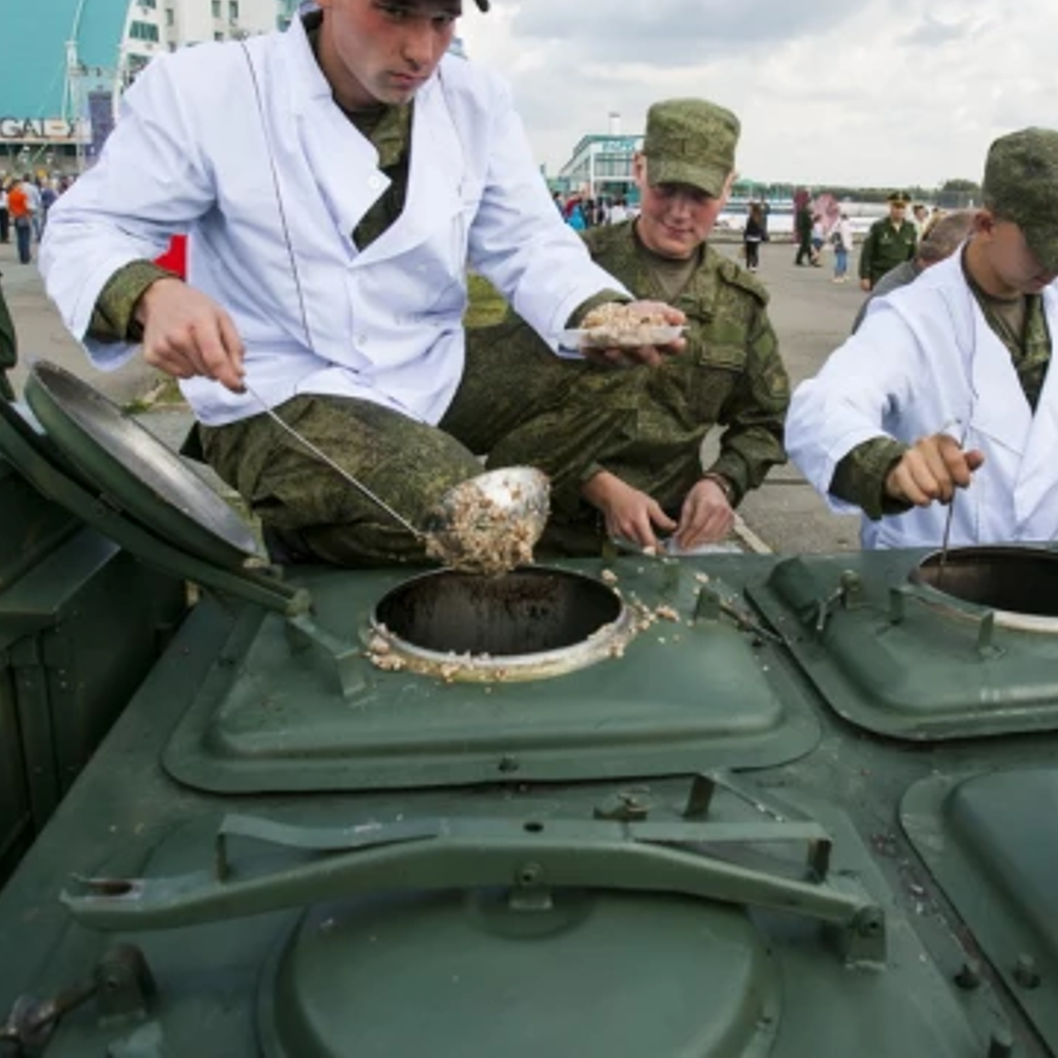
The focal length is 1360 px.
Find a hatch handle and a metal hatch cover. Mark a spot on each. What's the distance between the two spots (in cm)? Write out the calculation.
Hatch handle: at (486, 868), depth ≈ 86.3 cm
Metal hatch cover: at (489, 724), depth ≈ 113.9 cm
Difference in the image plane ≈ 4.6 cm
Depth difference = 113.9 - 86.3 = 27.6 cm
Distance = √(difference in the image plane² + depth difference²) = √(4.6² + 27.6²) = 28.0 cm
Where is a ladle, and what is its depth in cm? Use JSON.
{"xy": [456, 504], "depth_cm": 137.9}
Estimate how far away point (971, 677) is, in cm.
123.8
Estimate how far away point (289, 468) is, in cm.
160.0
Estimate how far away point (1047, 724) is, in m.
1.213
